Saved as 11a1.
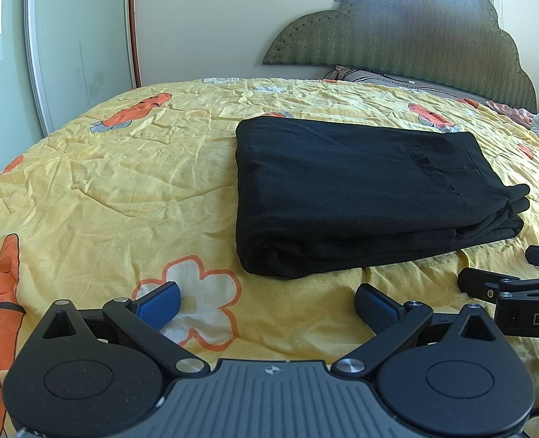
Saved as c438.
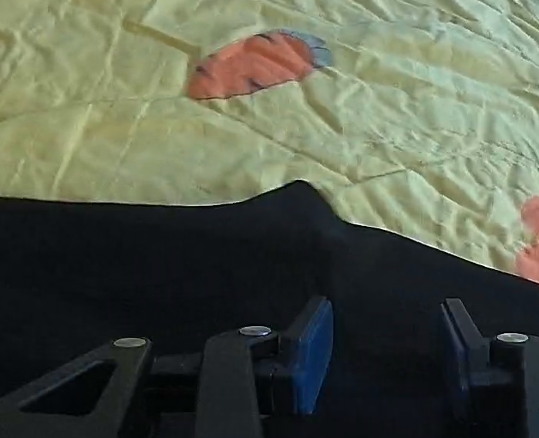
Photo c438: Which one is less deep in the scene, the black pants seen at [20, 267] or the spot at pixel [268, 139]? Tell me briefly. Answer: The black pants seen at [20, 267], it seems.
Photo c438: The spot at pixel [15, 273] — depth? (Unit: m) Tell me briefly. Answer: I'd say 0.171 m.
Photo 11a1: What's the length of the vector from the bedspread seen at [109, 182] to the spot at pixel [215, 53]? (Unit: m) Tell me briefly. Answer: ~1.324 m
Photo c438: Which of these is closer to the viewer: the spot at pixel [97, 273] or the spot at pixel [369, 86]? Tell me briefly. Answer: The spot at pixel [97, 273] is closest.
